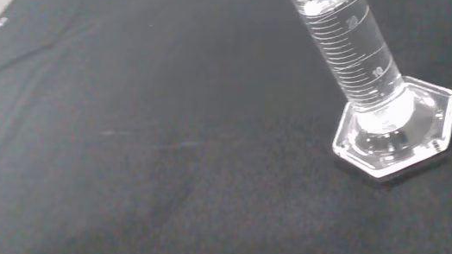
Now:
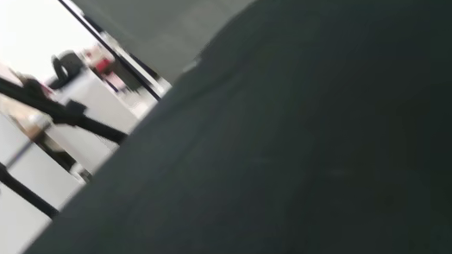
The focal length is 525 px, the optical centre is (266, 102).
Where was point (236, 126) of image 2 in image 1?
[75, 99]
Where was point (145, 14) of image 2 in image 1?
out of view
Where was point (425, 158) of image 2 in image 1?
[253, 131]
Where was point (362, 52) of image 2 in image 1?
[194, 38]
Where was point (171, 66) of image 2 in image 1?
out of view
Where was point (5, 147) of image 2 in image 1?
out of view
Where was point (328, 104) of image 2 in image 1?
[168, 83]
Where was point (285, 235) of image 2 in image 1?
[147, 193]
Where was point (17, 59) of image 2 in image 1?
out of view
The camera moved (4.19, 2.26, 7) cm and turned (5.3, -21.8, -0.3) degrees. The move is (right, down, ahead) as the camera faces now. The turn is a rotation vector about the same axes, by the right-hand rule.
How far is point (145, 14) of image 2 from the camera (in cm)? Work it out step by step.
Match in image 1: out of view, so can't triangulate
Depth by eye: about 193.7 cm
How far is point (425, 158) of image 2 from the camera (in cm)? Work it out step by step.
Match in image 1: (253, 131)
Lens distortion: small
Without the rotation = (253, 131) rotated by (-5.3, 21.8, 0.3) degrees = (462, 185)
Parallax in x = 462 - 425 = 37 px
Pixels from centre = 462 - 266 = 196 px
Depth = (focal length * move right - pixels from centre * move ahead) / parallax = (525 * 4.19 - 196 * 7) / 37 = (2199.75 - 1372) / 37 = 827.75 / 37 = 22.4 cm
